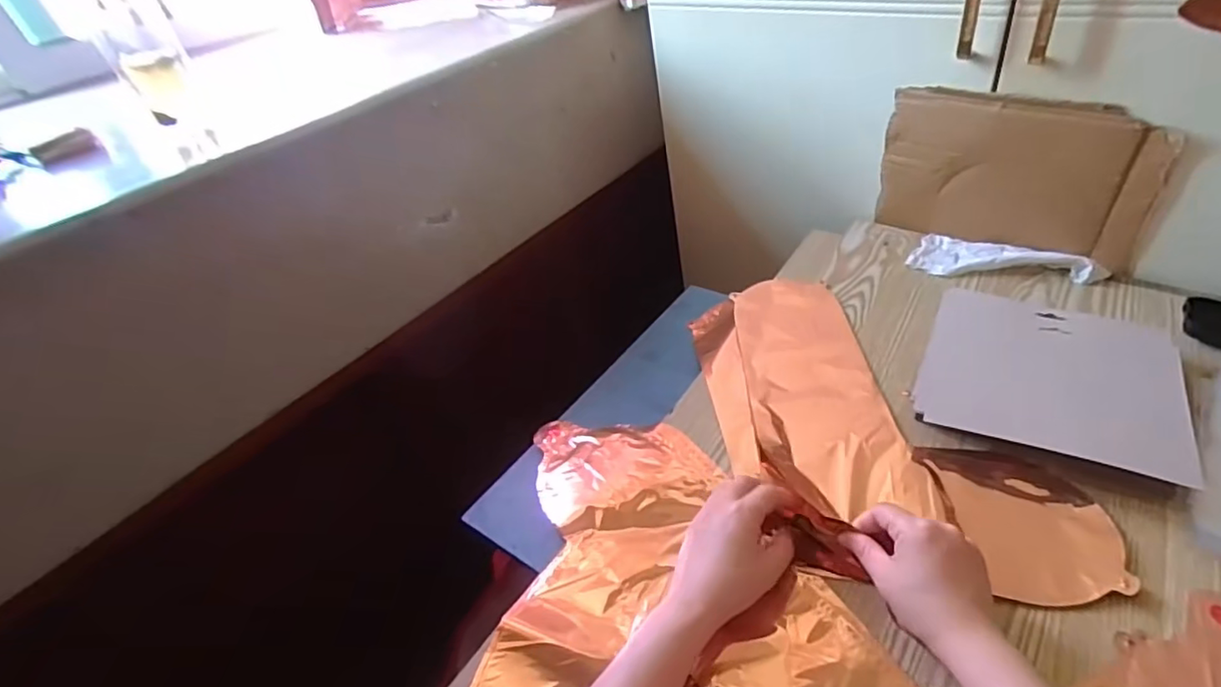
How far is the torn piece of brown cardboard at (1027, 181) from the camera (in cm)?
67.0
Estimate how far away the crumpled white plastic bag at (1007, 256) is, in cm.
68.3
